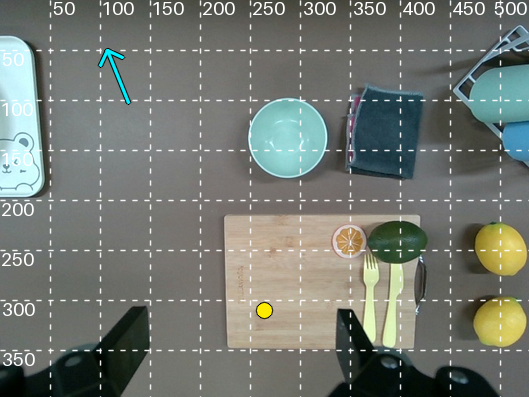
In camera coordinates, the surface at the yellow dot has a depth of 556 mm.
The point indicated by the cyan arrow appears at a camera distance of 534 mm.
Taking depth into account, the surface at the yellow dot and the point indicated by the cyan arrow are 518 mm apart.
